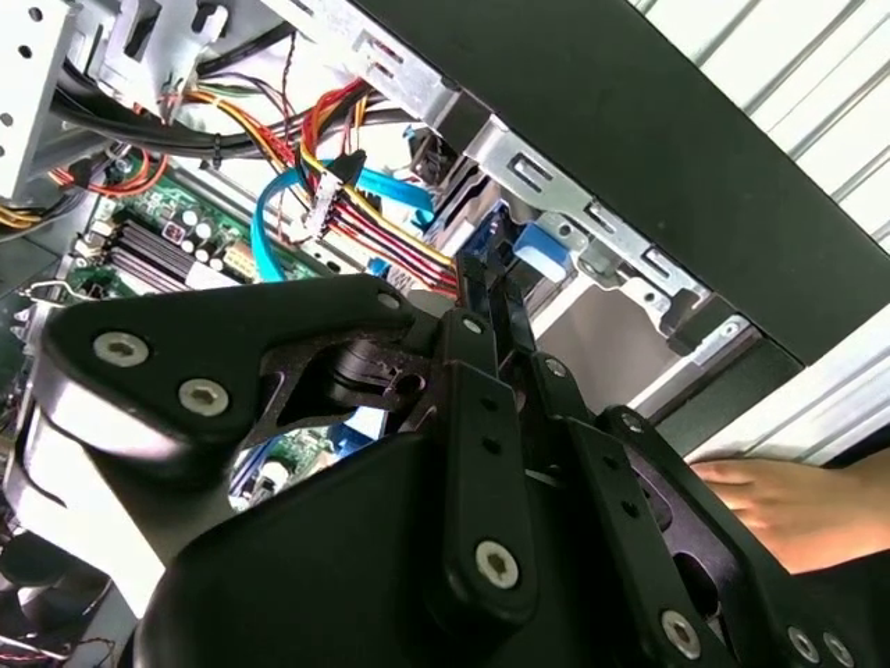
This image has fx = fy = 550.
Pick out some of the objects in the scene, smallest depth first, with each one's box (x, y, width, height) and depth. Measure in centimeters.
1. black cable: [60, 57, 42, 39], 17.8 cm
2. black cable: [51, 89, 160, 54], 22.2 cm
3. black cable: [51, 92, 361, 68], 23.8 cm
4. black cable: [196, 22, 99, 56], 27.0 cm
5. multicolored wire bundle: [50, 149, 118, 49], 28.1 cm
6. green motherboard: [121, 175, 199, 105], 30.7 cm
7. green motherboard: [67, 266, 69, 33], 33.3 cm
8. green motherboard: [270, 427, 62, 56], 40.4 cm

